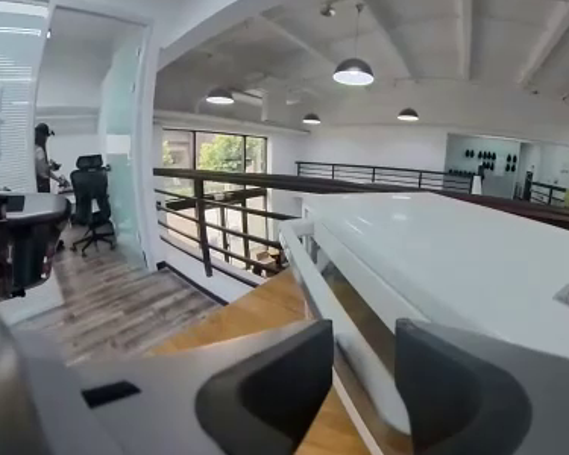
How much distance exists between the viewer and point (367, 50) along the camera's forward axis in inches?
143.99

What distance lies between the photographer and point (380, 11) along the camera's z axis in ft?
8.235

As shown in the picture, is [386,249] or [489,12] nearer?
[386,249]

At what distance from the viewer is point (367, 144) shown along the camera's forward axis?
5.825 m

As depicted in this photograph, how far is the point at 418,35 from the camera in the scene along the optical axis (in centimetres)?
285.3

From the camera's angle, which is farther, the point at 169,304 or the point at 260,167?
the point at 260,167

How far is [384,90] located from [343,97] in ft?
3.987

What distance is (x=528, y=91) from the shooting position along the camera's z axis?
8.956ft

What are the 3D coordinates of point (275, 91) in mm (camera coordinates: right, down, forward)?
(-355, -3032, 4875)

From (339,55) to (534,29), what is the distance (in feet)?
12.267

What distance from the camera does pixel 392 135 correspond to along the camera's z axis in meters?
5.388

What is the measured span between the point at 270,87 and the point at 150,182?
4157 millimetres

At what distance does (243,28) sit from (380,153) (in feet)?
14.411

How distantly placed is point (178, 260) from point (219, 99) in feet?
10.259

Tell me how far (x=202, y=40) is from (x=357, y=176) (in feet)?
17.088

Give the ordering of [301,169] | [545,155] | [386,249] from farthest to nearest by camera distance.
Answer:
[301,169] → [545,155] → [386,249]

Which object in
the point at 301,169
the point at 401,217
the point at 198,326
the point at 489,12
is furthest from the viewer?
the point at 301,169

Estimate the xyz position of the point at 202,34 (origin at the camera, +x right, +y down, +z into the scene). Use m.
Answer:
(-0.785, -1.523, 1.600)

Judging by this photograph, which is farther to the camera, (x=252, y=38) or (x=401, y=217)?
(x=252, y=38)

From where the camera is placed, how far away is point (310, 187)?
3.690ft

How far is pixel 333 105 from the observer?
6.087 meters

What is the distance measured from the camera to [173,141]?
5.623m

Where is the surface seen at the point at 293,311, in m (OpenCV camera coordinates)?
(0.014, 0.181, 0.495)
